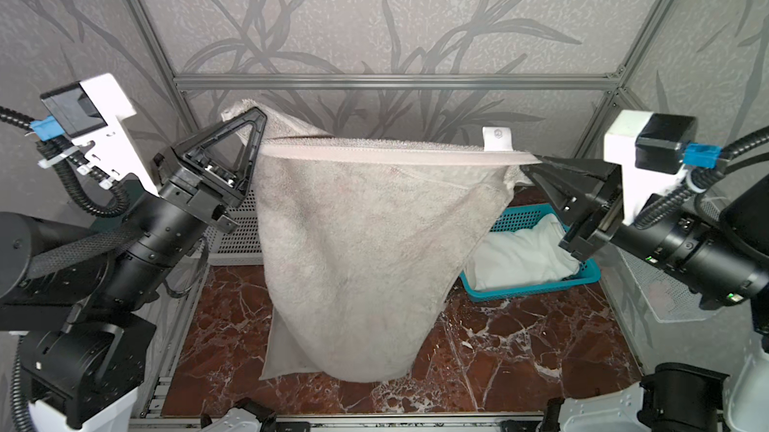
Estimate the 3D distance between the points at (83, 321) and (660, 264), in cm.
46.9
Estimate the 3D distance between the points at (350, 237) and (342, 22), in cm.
61.6
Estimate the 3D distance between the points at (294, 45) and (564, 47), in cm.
69.6
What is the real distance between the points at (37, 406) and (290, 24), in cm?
86.0
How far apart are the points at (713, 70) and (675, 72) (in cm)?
9.1
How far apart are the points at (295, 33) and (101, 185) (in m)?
0.764
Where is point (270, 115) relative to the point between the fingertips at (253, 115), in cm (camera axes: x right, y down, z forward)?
1.5, -0.1, 0.3
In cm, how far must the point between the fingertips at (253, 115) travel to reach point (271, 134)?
2.3
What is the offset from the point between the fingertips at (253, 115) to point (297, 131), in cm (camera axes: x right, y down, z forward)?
3.6, 0.9, 2.3
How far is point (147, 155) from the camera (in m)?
0.896
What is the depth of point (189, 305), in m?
0.992
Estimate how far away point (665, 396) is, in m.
0.468
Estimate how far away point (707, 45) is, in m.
0.741
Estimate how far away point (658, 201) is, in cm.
30.6
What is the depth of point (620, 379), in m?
0.845
